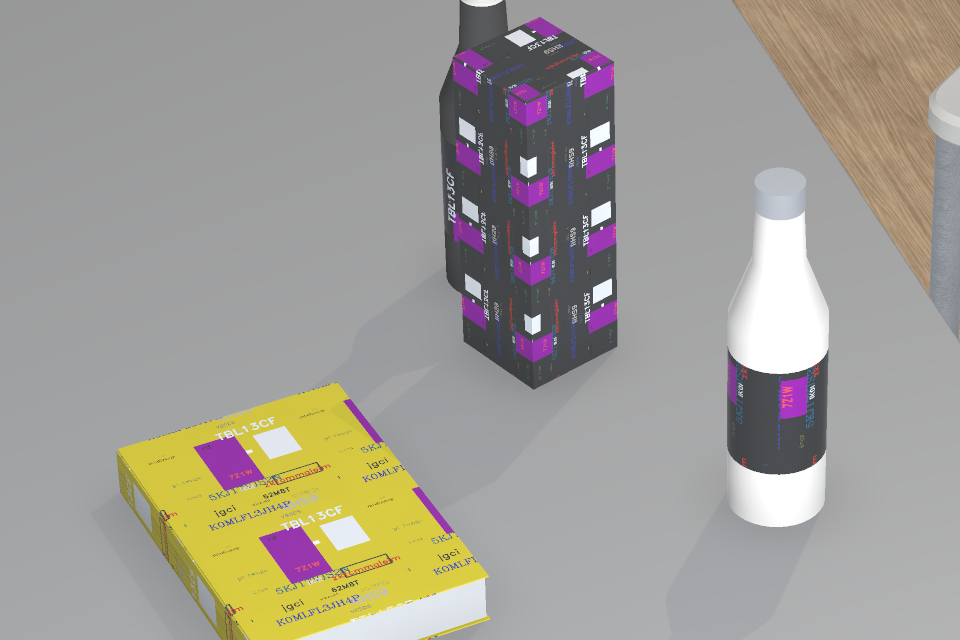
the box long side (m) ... 0.23
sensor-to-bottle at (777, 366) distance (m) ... 2.51
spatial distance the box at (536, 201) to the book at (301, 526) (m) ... 0.25
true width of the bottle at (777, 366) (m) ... 0.06
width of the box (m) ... 0.10
